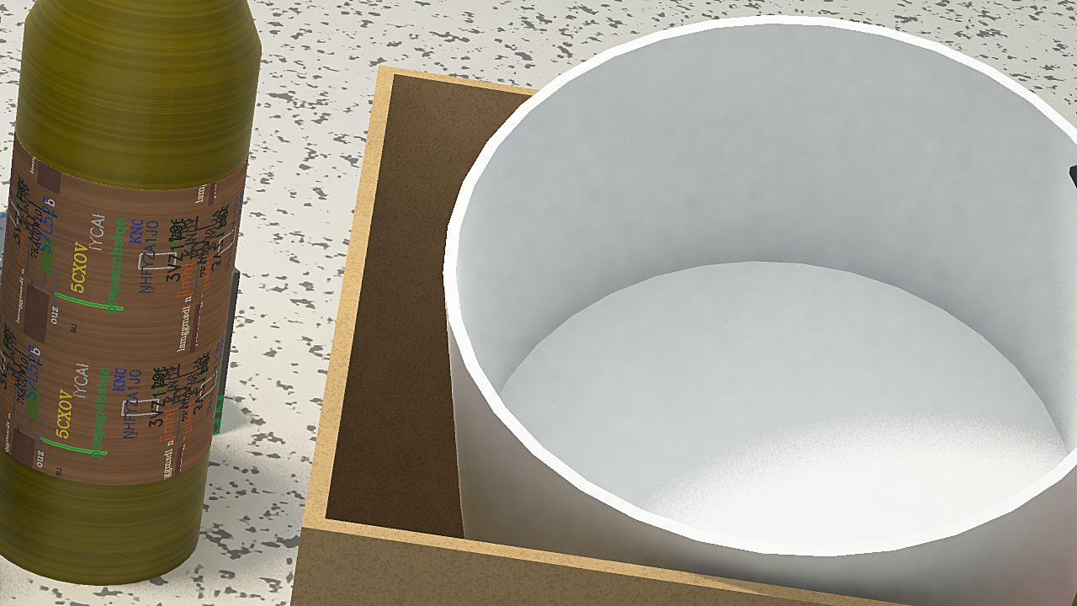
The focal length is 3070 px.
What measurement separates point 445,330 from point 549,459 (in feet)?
0.81

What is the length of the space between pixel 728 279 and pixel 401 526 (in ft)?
0.57

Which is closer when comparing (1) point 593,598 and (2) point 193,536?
(1) point 593,598

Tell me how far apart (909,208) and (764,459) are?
0.261ft

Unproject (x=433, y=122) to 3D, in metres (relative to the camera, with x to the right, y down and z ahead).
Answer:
(-0.031, -0.054, 0.911)

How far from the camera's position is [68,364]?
3.272 feet

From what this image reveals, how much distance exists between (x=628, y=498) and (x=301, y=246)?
1.633 feet

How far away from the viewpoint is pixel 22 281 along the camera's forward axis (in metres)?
1.00

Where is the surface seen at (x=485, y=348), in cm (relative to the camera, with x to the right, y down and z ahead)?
(-1.4, 1.2, 80.2)

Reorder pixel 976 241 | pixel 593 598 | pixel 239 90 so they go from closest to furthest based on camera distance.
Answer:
pixel 593 598
pixel 976 241
pixel 239 90

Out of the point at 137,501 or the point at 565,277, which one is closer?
the point at 565,277

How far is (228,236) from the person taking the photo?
1.00 m

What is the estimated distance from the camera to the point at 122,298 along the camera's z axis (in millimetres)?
985

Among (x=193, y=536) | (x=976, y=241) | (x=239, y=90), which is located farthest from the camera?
(x=193, y=536)

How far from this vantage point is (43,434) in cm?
101.2

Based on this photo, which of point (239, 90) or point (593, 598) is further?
point (239, 90)

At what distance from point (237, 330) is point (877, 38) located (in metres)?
0.47

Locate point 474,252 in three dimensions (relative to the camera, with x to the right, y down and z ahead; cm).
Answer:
(-1.6, -1.3, 76.7)

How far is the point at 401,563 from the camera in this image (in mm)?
681

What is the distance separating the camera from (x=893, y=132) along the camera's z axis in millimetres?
809

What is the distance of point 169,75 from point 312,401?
0.801 ft

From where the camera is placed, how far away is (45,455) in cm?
101.5

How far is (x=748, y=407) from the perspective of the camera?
824 millimetres
